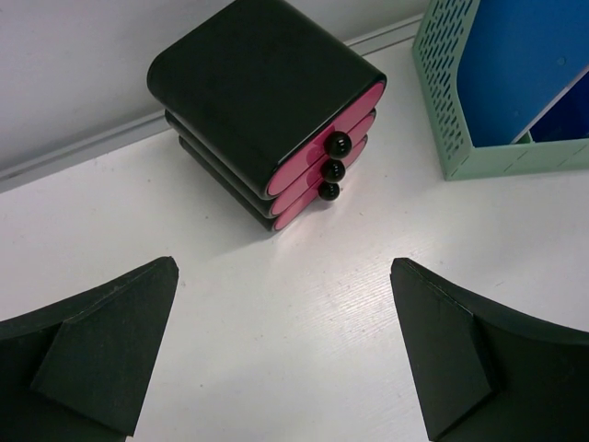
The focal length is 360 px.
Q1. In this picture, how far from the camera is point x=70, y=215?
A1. Roughly 512 millimeters.

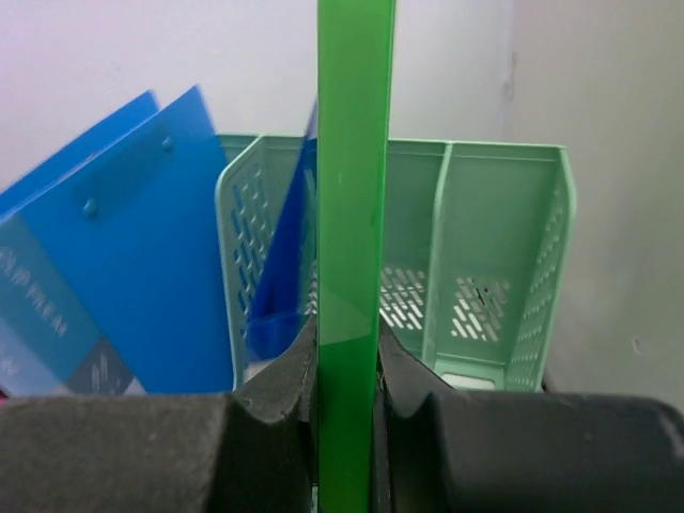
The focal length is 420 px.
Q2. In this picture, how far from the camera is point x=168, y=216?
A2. Roughly 300 millimeters.

